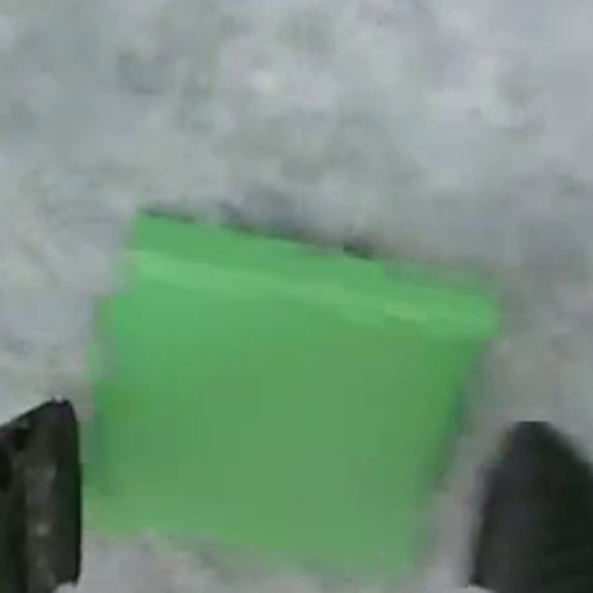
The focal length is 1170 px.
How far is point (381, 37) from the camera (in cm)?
10.6
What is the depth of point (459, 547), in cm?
13.7
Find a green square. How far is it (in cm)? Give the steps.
Location: (287, 391)
Edge pixels: (91, 367), (457, 434)
Apparent span = √((457 - 91)² + (434 - 367)²) = 372 px
True span ≈ 3.7 cm
Distance from the camera = focal length × true span / apparent span = 1170 × 3.7 / 372 = 11.6 cm
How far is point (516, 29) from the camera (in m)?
0.105
